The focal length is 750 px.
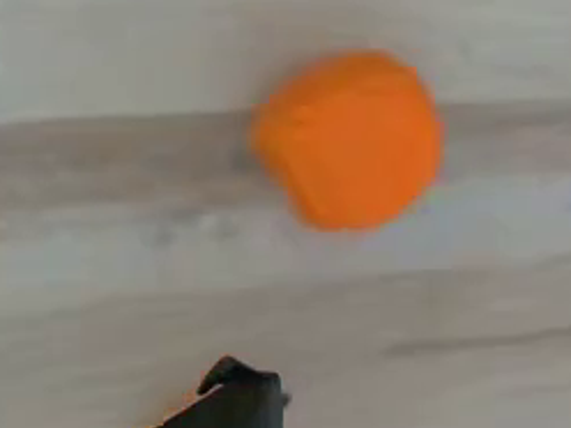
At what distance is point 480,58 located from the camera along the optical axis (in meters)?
0.189

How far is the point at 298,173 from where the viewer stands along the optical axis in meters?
0.162

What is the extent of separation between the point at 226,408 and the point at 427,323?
0.427ft

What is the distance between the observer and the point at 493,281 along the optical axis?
0.209m

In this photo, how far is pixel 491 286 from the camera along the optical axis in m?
0.209

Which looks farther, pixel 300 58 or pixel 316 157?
pixel 300 58

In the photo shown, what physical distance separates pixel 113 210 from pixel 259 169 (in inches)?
1.42

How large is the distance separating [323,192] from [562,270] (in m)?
0.091

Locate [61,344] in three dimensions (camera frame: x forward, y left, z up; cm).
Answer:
(19.4, 5.5, -3.3)

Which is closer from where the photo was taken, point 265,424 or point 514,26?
point 265,424

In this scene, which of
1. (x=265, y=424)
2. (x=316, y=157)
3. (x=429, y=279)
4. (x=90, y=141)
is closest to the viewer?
(x=265, y=424)

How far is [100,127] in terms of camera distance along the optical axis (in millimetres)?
181

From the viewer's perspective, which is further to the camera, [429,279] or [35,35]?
[429,279]

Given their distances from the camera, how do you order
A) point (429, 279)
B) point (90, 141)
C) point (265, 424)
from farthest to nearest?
point (429, 279) → point (90, 141) → point (265, 424)

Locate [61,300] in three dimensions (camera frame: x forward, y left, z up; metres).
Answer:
(0.191, 0.054, -0.021)

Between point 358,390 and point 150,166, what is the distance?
8.6 cm

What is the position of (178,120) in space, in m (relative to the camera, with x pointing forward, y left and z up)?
(0.183, 0.024, 0.022)

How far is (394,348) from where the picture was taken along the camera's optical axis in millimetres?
210

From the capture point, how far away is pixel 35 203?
18.3 cm

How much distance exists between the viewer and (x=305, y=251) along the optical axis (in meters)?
0.197

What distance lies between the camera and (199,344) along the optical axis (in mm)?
200

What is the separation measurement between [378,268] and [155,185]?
0.204 ft
